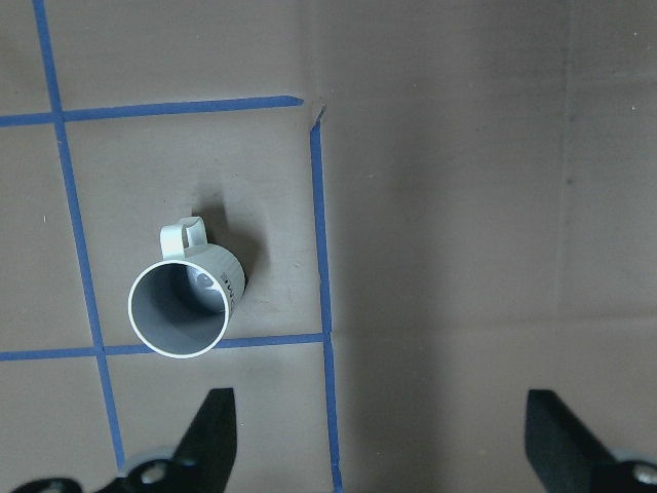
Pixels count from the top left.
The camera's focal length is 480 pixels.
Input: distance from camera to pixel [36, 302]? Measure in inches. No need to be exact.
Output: 19 inches.
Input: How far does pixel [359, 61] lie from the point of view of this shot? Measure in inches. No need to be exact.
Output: 17 inches.
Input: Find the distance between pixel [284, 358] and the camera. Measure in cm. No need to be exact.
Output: 50 centimetres.
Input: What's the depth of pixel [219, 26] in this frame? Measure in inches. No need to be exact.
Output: 17 inches.
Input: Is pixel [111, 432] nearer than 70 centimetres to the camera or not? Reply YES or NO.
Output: YES.
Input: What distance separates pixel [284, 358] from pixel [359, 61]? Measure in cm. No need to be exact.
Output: 30 centimetres.
